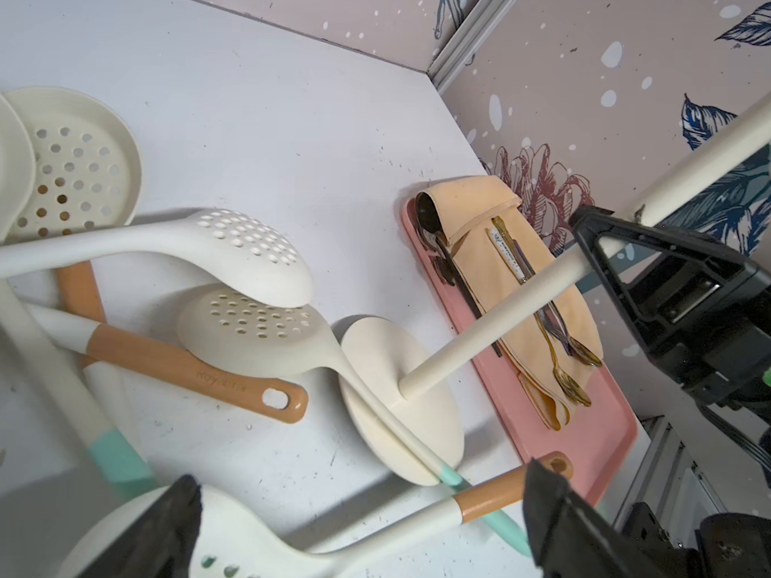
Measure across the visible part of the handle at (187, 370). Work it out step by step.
Physical size ≈ 12.5 cm
Edges: (89, 339), (306, 408)
Size in pixels = √((306 - 89)² + (408 - 339)²) = 228 px
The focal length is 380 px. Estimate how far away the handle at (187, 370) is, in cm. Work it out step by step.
Depth = focal length · physical size / size in pixels = 380 · 12.5 / 228 = 20.8 cm
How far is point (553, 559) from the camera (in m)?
0.084
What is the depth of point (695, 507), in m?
0.538
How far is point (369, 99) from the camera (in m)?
0.578
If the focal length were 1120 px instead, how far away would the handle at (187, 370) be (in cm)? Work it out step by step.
Depth = focal length · physical size / size in pixels = 1120 · 12.5 / 228 = 61.4 cm
